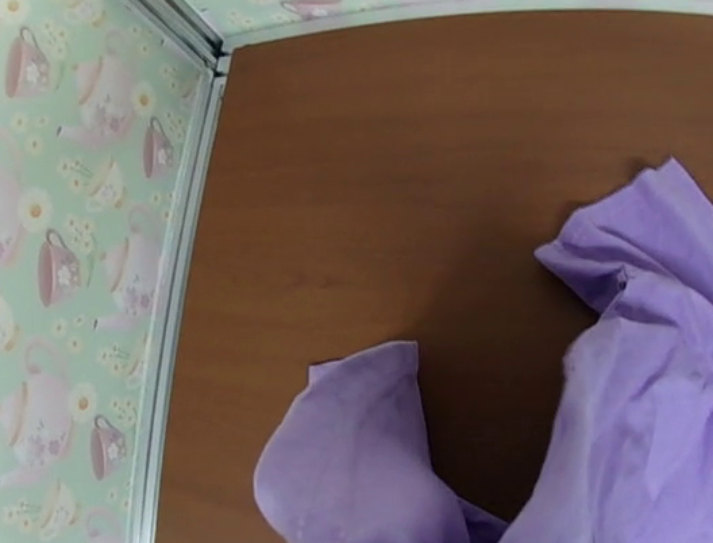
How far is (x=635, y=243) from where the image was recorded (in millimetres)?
384

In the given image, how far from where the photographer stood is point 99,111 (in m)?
0.503

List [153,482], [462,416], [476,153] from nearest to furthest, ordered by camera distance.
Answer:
[462,416], [476,153], [153,482]

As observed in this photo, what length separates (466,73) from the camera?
0.486 m

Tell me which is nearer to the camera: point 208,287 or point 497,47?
point 497,47

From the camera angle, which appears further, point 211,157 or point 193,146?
point 193,146

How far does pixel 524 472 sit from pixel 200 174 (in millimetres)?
416

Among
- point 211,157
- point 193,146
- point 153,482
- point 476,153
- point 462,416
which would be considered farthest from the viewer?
point 193,146

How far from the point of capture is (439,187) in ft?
1.536

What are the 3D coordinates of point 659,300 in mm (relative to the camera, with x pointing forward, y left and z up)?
(311, -187, -17)

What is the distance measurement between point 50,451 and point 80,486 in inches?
2.17

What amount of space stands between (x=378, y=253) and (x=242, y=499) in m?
0.240

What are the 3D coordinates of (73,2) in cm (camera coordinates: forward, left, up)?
(44.8, 26.8, 26.2)

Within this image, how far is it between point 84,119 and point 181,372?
260 millimetres

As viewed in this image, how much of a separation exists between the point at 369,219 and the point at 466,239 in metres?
0.086

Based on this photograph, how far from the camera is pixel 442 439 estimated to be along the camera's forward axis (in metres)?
0.414

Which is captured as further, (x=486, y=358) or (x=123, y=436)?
(x=123, y=436)

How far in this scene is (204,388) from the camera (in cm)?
49.7

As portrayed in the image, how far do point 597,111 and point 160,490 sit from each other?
52.2 centimetres

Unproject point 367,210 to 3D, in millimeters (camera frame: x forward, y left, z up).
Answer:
(485, -10, 52)

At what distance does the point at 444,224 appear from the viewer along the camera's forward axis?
45.8 cm

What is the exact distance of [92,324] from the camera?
507 millimetres

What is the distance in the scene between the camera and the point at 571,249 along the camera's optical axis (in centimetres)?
40.5
